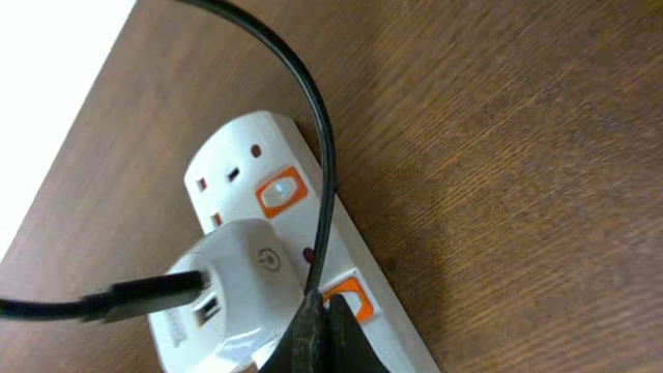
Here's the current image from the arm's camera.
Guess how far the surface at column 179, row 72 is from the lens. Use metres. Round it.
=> about 0.24 m
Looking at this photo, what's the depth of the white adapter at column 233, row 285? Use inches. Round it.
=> about 4 in
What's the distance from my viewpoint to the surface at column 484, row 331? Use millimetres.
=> about 122 mm
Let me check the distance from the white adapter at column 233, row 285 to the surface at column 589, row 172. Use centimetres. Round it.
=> about 12 cm
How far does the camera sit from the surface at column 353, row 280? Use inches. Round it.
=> about 5 in
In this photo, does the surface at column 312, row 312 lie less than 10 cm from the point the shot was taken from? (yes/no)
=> yes
